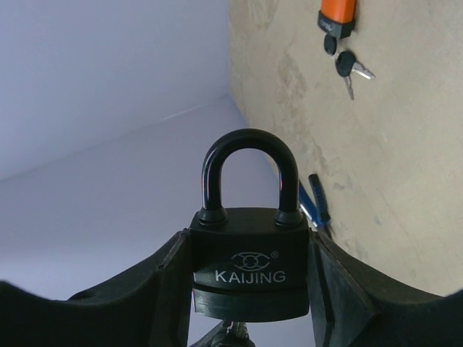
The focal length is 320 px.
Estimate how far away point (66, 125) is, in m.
0.771
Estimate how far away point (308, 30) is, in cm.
42.7
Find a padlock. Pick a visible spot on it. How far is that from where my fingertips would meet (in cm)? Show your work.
Where the fingertips would meet: at (251, 254), depth ≈ 14.6 cm
Padlock: at (249, 240), depth ≈ 13.4 cm
Ahead = object depth − fingertip depth = 13.4 − 14.6 = -1.2 cm
Right of the fingertips ≈ 0.0 cm
Down from the fingertips ≈ -0.9 cm
Total distance = √(ahead² + right² + down²) = √((-1.2)² + 0.0² + (-0.9)²) = 1.5 cm
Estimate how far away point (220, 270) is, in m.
0.140
